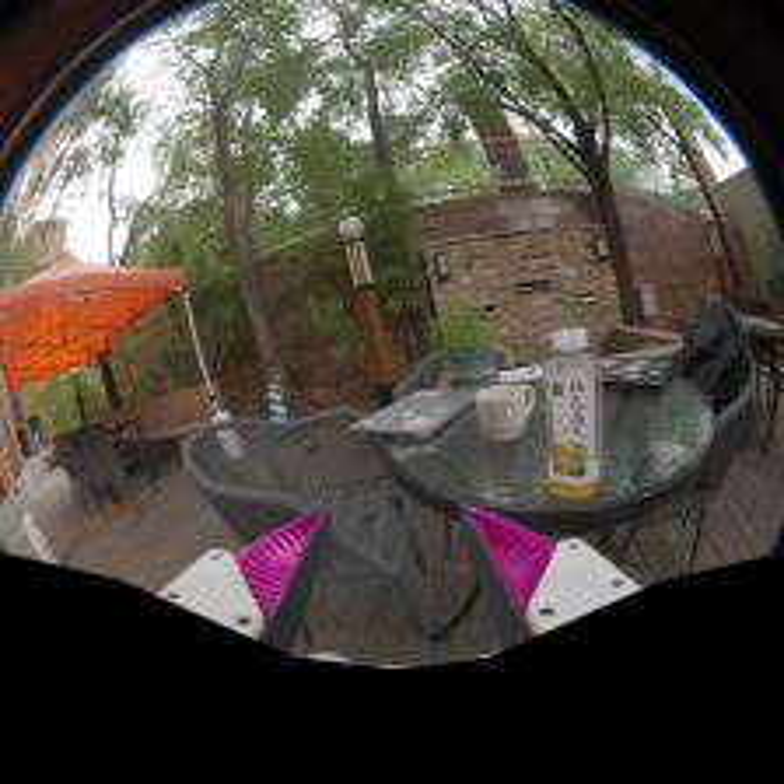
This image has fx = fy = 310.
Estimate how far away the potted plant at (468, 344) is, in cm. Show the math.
Actual size ≈ 17.7 cm
Endpoints: (435, 344), (495, 344)
Size in pixels = 495 - 435 = 60 px
Depth = focal length × actual size / size in pixels = 310 × 17.7 / 60 = 91.5 cm
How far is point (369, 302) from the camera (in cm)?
273.5
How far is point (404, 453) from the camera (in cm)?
55.7
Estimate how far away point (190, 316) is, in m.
2.71
